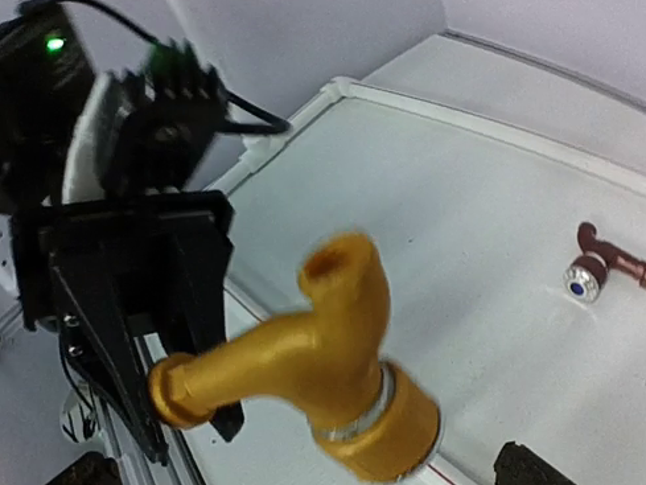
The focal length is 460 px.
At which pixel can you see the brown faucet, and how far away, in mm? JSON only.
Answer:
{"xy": [605, 272], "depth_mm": 374}

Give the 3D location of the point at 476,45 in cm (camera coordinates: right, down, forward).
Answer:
(28.1, -35.9, 74.9)

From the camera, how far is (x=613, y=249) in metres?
0.391

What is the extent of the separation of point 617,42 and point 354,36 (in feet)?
1.447

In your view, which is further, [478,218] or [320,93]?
[320,93]

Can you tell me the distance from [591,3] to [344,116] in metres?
0.430

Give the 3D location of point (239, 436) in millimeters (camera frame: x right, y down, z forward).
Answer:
(-84, 197, 429)

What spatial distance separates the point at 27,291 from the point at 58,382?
19.71 inches

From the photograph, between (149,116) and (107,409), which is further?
(107,409)

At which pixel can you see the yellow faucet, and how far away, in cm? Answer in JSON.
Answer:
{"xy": [315, 345], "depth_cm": 10.4}

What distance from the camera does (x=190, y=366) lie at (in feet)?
0.424

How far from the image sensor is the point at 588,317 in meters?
0.378

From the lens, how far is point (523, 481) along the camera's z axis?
0.082 meters

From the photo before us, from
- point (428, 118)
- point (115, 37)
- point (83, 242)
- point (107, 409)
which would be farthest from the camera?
point (428, 118)

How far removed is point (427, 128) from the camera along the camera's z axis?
0.629 meters

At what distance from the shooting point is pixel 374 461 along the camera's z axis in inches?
5.13

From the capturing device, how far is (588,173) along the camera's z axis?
1.578ft

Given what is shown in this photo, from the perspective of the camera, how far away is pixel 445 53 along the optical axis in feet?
2.489

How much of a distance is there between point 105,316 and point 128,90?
0.081 metres
